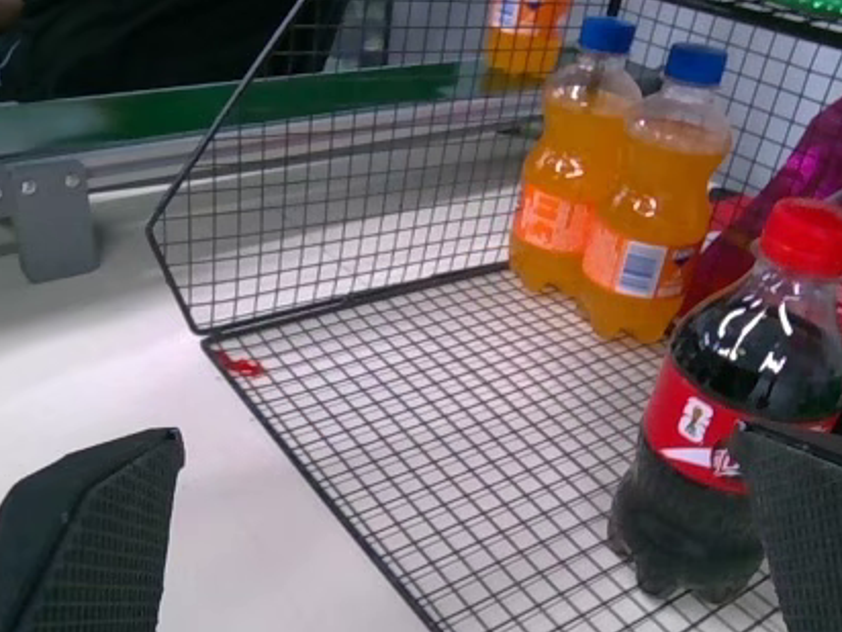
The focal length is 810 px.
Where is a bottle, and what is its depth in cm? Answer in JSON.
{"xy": [759, 352], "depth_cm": 26.3}
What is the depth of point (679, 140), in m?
0.408
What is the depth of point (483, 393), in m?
0.419
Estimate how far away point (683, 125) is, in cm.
40.7
